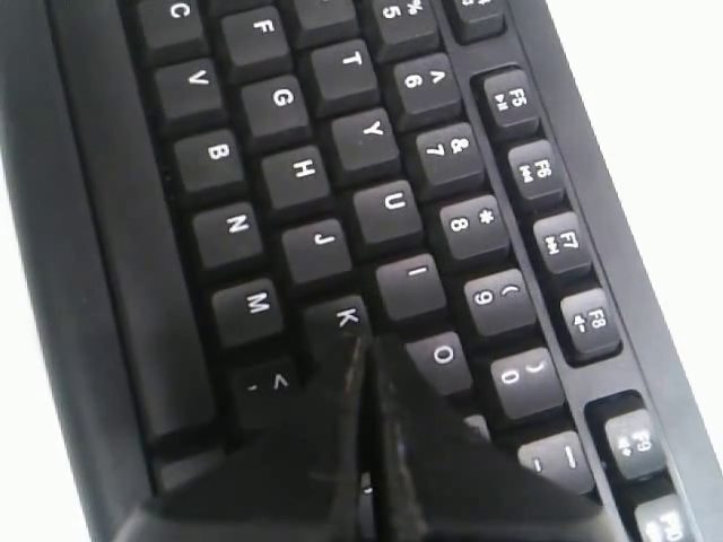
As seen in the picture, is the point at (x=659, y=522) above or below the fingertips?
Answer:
The point at (x=659, y=522) appears below the fingertips in the picture.
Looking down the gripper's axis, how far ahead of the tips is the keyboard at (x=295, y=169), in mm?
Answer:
35 mm more.
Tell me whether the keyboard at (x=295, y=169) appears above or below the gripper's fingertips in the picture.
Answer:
In the picture, the keyboard at (x=295, y=169) is above the gripper's fingertips.
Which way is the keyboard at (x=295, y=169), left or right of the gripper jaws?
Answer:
From what I can see, left.
